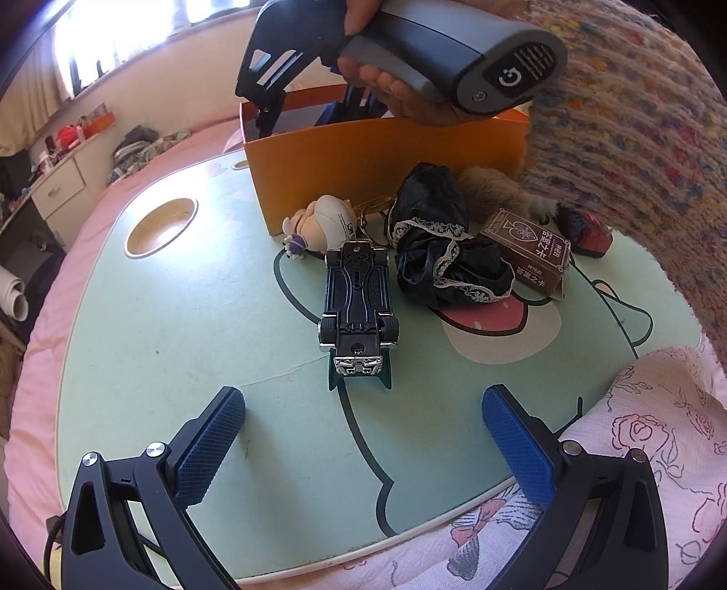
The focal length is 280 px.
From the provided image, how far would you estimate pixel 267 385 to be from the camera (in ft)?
0.377

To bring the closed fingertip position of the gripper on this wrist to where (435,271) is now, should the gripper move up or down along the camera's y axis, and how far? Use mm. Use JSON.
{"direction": "up", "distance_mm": 51}

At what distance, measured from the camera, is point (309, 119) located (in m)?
0.214

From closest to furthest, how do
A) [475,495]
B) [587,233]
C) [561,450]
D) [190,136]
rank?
[561,450], [475,495], [587,233], [190,136]

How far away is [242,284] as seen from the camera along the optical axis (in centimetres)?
14.7

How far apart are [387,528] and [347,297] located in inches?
3.68

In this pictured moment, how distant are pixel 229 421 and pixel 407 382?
74 millimetres

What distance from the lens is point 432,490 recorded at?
0.293ft

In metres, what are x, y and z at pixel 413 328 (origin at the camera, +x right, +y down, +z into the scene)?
(0.024, 0.009, 0.132)

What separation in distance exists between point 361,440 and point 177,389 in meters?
0.092

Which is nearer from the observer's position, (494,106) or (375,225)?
(494,106)

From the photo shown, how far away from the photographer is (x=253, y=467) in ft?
0.308

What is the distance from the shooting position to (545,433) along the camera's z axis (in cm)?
6.7

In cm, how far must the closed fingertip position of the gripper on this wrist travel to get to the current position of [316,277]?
6.1

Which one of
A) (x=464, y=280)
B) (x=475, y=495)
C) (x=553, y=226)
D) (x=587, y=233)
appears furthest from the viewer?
(x=553, y=226)

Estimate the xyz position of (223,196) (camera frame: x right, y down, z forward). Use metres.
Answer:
(-0.119, -0.096, 0.203)

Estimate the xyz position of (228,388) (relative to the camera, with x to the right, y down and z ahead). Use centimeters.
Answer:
(-5.3, 3.2, 9.8)

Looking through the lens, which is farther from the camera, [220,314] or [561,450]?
[220,314]

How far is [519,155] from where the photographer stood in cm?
17.9

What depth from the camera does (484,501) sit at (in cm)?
8.4

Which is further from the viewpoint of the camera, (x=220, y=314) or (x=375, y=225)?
(x=375, y=225)

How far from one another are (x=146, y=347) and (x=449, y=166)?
0.739ft

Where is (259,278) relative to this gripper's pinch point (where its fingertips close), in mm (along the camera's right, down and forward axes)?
(-58, -52, 19)

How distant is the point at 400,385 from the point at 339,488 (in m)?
0.050

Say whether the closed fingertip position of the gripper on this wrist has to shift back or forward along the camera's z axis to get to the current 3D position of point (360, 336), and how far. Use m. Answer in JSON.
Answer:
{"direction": "back", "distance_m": 0.030}

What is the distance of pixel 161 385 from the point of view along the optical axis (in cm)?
11.1
